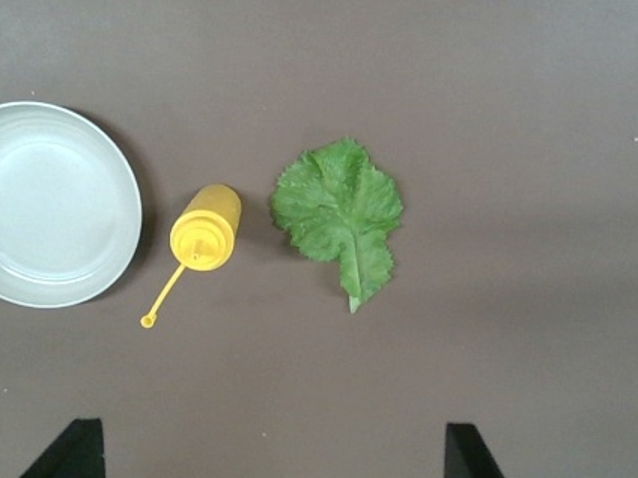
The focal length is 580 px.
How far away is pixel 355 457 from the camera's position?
2.113 ft

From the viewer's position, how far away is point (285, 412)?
24.78 inches

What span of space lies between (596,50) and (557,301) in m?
0.25

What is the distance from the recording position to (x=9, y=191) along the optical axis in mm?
560

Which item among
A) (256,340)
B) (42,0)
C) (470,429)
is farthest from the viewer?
(256,340)

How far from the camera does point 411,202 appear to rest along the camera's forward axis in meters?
0.57

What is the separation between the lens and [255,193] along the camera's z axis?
57.0 cm

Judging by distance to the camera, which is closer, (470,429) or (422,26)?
(470,429)

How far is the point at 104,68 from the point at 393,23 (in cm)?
27.2

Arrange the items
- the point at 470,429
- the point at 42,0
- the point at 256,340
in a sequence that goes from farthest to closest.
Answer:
the point at 256,340 > the point at 42,0 > the point at 470,429

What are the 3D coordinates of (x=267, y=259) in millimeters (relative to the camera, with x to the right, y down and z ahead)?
(-52, 20, 587)

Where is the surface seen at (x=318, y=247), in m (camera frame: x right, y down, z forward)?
(-0.001, 0.007, 0.544)

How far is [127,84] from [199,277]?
19.9cm

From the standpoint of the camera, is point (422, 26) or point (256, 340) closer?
point (422, 26)

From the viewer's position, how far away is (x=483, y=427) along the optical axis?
63.7 centimetres

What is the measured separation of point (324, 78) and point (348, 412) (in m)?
0.35

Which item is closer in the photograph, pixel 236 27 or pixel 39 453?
pixel 236 27

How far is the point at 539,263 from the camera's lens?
592 mm

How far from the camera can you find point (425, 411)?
0.63 meters

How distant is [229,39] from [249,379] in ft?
1.13

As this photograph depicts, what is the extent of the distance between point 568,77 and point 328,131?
23.3 cm

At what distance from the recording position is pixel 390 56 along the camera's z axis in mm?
540

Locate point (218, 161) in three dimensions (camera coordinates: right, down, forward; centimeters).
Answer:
(-9.7, -7.5, 56.2)
